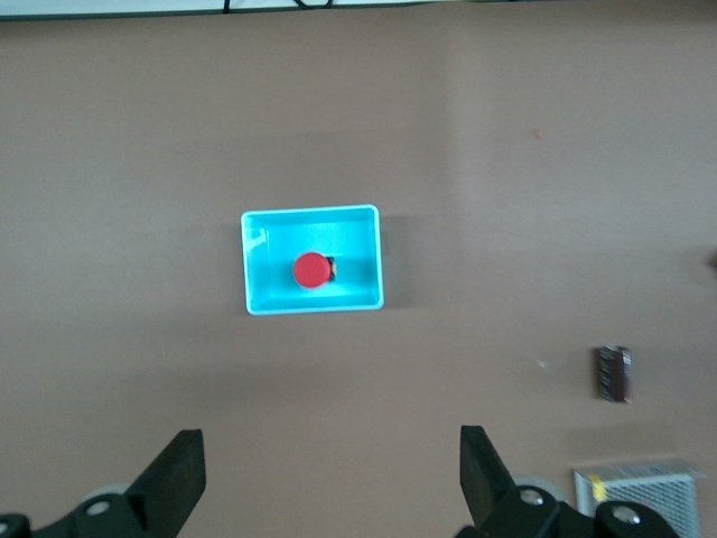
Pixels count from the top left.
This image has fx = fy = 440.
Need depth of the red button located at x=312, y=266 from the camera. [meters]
Looks like 0.45 m.
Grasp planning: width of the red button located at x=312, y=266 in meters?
Approximately 0.04 m.
